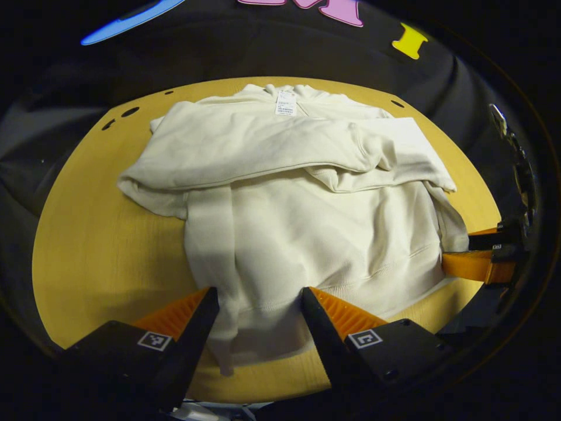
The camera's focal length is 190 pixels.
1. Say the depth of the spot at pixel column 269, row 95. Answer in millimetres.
around 315 millimetres
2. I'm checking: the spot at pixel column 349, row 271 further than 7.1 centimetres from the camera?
yes
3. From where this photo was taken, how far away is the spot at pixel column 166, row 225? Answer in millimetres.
around 167 millimetres
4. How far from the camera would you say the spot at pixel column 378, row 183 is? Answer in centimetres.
around 20.5 centimetres
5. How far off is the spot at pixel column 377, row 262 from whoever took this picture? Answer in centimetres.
around 16.0 centimetres
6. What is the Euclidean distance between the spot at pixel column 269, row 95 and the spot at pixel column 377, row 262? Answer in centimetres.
around 37.4 centimetres
